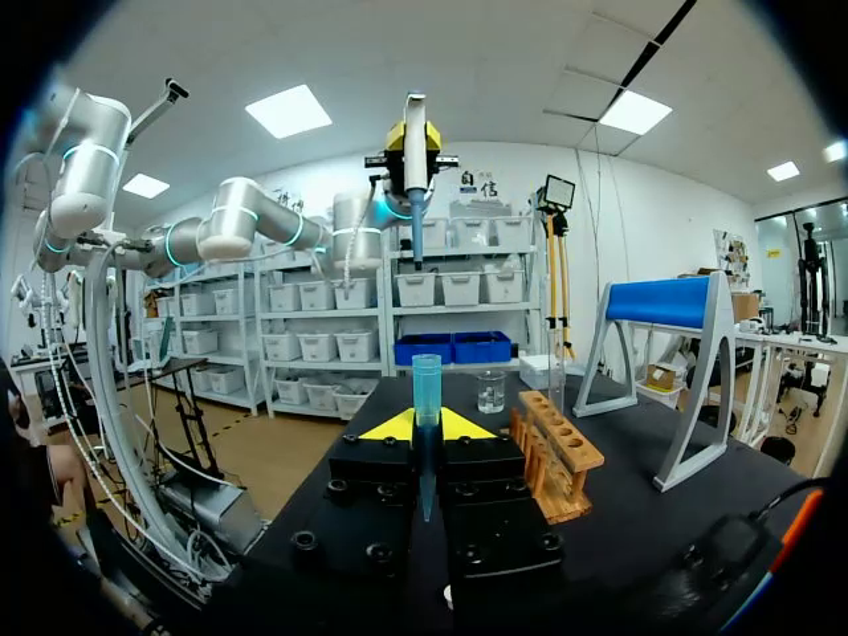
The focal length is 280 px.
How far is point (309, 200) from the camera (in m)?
2.627
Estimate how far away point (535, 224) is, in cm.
199.7
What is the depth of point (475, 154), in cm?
250.5
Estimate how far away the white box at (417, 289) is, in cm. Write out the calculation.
Actual span ≈ 24.6 cm
Edge pixels: (399, 289), (433, 289)
Span in pixels = 433 − 399 = 34 px
Depth = focal length × actual span ÷ span in pixels = 280 × 24.6 ÷ 34 = 202.6 cm
